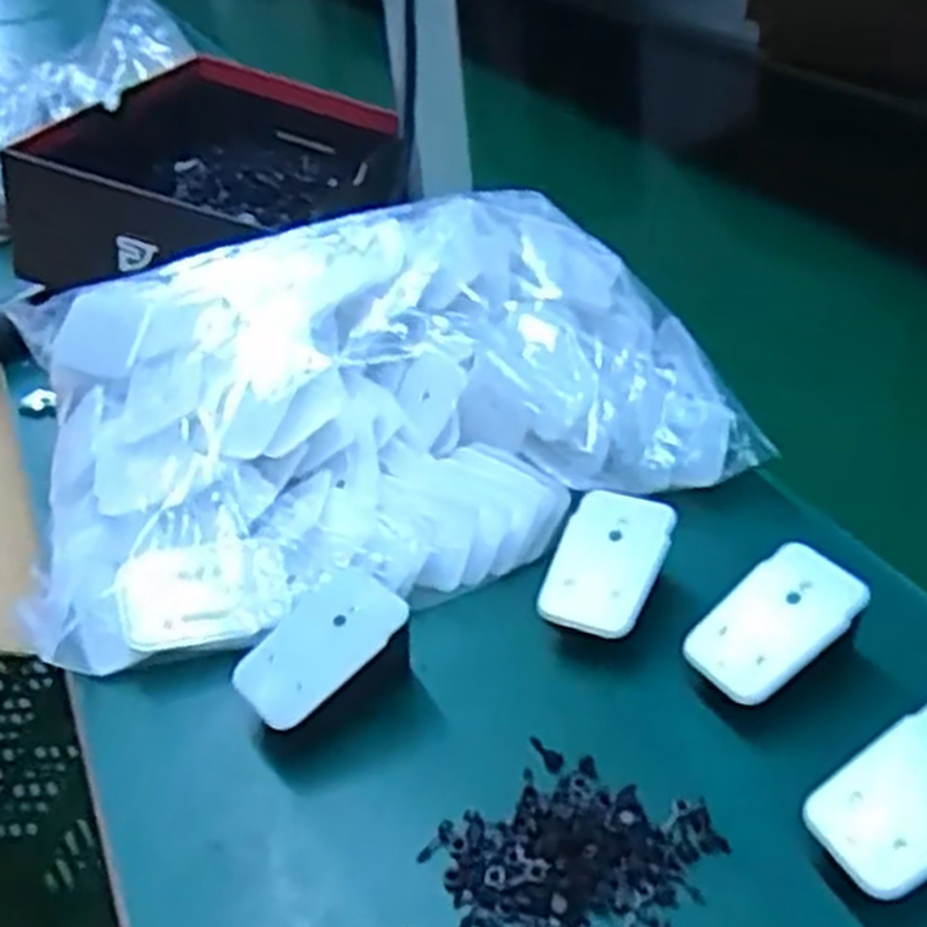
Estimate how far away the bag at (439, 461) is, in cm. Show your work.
Opposite edges: (22, 618), (773, 446)
True span ≈ 41.4 cm
Apparent span = √((773 - 22)² + (618 - 446)²) = 770 px
Focal length ≈ 1050 px
Depth = focal length · true span / apparent span = 1050 · 41.4 / 770 = 56.5 cm
